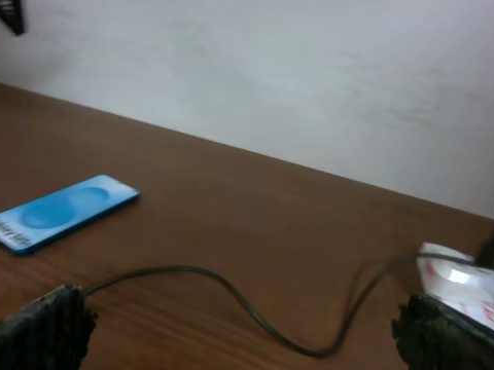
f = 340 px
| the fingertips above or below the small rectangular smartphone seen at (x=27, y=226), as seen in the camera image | below |
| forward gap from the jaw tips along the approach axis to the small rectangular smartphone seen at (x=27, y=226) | 220 millimetres |
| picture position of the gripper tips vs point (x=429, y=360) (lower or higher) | higher |
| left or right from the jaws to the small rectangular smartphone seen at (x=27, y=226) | left |
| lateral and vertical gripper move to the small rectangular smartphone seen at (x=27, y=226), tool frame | left by 229 millimetres / down by 111 millimetres |
